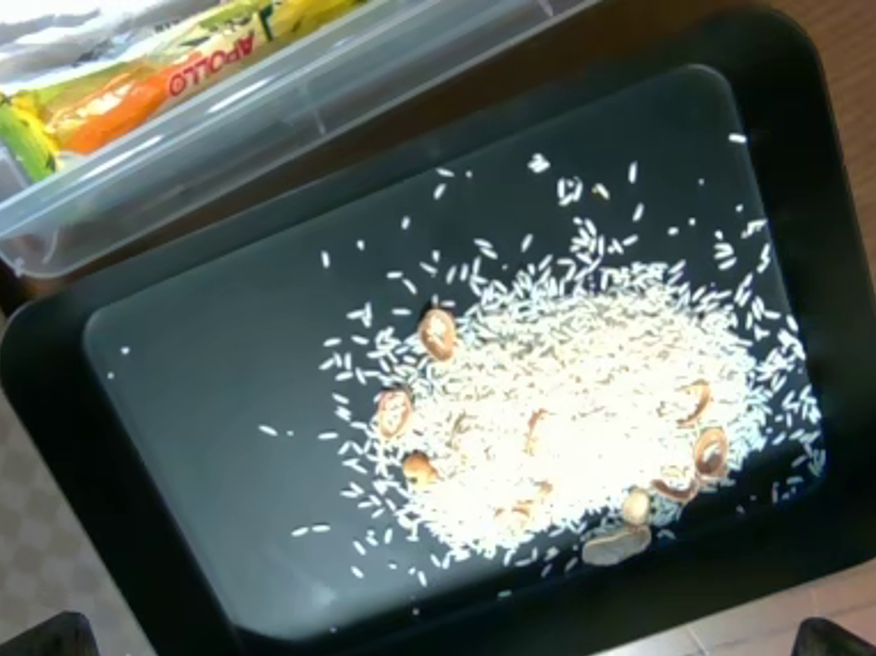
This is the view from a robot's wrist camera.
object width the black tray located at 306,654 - 10.7 inches.
